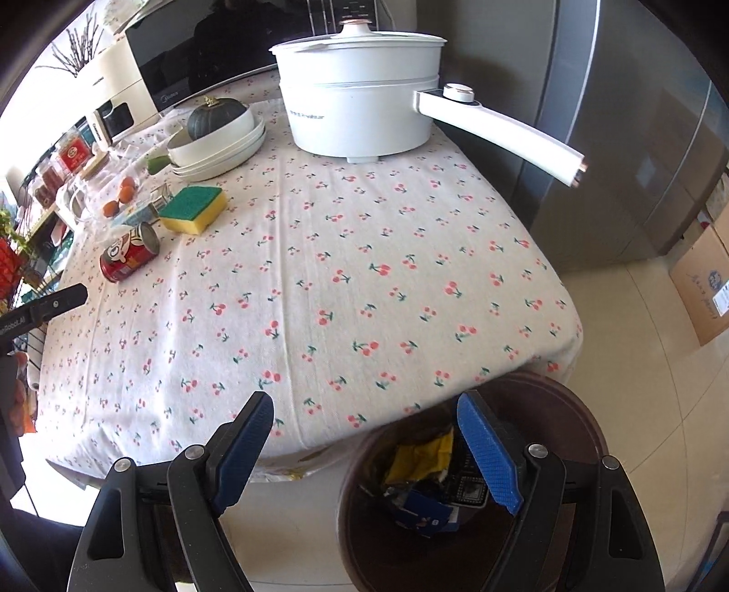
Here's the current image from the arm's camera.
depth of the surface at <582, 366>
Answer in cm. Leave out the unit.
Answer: 47.5
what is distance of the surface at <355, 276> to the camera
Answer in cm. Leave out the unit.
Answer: 24.3
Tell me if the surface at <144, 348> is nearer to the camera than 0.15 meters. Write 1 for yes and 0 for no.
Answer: 0
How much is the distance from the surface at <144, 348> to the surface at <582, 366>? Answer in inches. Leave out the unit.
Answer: 29.7
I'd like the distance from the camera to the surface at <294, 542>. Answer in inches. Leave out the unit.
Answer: 15.3
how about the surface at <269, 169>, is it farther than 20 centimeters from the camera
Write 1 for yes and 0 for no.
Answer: 1
